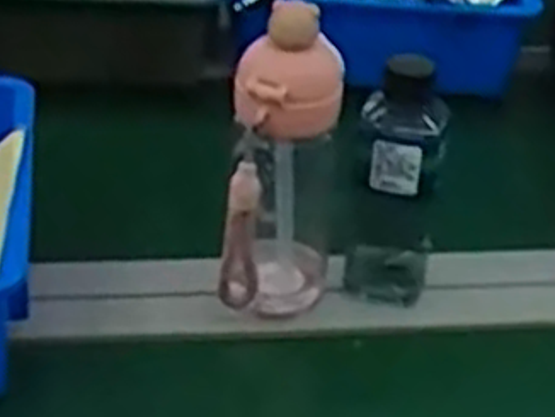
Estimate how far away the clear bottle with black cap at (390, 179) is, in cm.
75.6
